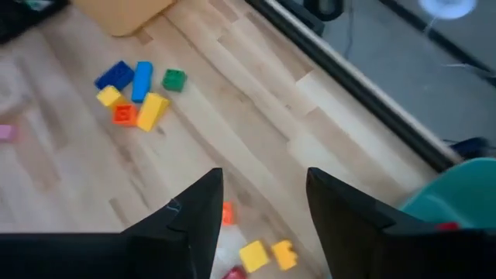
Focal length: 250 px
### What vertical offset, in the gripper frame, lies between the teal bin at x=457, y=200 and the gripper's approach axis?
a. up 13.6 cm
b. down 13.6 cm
b.

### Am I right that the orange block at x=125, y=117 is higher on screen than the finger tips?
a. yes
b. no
a.

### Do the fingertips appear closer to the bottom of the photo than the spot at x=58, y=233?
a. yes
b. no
b.

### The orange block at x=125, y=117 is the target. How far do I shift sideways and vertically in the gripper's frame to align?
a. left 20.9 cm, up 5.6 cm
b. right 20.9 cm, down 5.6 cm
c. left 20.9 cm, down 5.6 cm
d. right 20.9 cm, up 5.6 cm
c.

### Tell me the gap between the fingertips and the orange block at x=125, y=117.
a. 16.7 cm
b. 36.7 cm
b.

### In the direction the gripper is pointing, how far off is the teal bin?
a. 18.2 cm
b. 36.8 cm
a.

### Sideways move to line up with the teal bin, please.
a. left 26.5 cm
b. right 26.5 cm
b.

